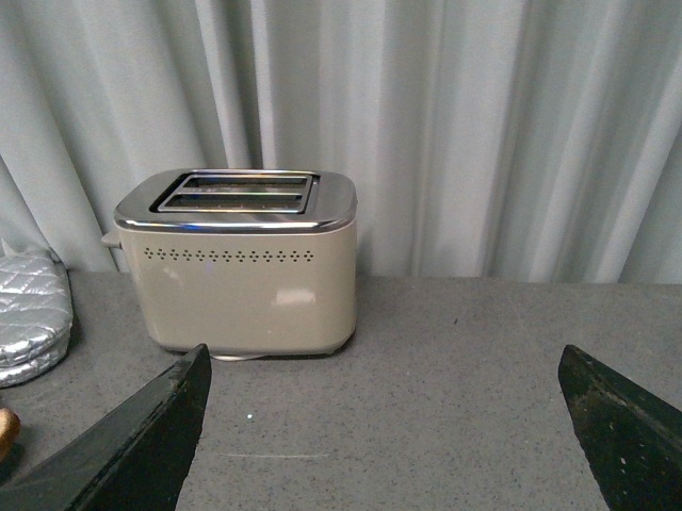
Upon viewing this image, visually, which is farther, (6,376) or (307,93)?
(307,93)

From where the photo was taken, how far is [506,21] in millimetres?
475

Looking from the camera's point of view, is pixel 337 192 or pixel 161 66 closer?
pixel 337 192

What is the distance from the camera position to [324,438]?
0.406 metres

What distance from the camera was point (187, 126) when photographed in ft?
1.840

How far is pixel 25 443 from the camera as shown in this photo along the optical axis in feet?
1.328

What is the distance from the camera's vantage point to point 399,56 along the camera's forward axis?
517 millimetres

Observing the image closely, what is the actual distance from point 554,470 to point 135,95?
0.613 m

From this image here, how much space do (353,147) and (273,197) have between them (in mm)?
182

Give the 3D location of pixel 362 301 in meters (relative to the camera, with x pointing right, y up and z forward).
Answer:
(0.030, -0.058, 0.602)

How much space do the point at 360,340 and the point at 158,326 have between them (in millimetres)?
237

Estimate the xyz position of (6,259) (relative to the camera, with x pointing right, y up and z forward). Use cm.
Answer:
(-50.5, 0.2, 63.4)

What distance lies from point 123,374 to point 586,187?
65.5 cm

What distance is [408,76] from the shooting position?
0.536 metres

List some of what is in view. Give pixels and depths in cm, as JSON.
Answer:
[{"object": "toaster", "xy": [240, 267], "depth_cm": 42.4}]

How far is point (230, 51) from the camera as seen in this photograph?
1.725 ft

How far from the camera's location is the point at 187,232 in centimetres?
40.6

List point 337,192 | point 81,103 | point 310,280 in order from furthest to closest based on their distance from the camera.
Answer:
point 81,103
point 337,192
point 310,280
